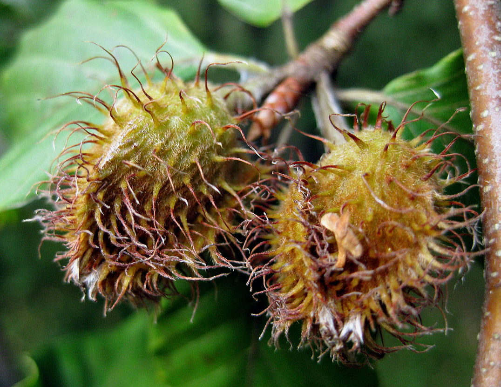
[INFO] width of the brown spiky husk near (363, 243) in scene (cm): 2
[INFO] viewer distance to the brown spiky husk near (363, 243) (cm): 5
